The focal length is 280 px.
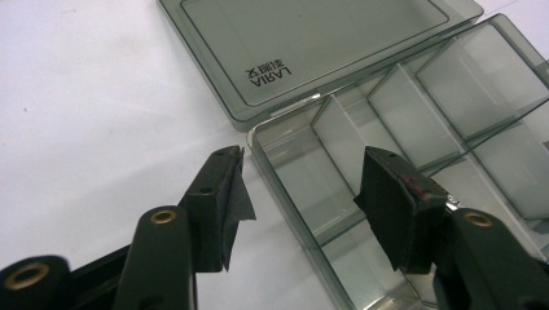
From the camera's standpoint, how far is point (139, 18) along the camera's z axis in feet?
0.647

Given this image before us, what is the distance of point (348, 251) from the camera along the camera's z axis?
0.547ft

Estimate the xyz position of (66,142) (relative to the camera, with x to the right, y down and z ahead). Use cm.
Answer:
(-12.2, -0.7, 16.4)

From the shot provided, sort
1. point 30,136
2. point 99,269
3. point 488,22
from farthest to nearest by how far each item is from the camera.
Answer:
point 488,22
point 30,136
point 99,269

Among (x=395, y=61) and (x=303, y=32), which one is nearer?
(x=395, y=61)

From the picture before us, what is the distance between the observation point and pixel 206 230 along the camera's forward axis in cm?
7.5

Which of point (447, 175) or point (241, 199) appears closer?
point (241, 199)

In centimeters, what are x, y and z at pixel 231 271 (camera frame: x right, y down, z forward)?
(-2.4, 6.5, 15.5)

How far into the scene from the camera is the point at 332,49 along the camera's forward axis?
21.2 cm

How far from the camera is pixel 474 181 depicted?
0.152 metres

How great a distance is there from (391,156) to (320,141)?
0.095 metres

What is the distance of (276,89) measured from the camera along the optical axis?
0.171m

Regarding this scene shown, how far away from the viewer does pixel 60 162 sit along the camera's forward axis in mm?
160

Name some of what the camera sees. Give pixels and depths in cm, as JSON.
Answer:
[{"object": "white counter", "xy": [97, 129], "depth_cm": 16.9}]

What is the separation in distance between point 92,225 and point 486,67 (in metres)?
0.273

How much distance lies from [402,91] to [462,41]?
0.080 metres

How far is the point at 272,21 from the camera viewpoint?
212 mm

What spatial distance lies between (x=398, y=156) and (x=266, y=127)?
7.3cm
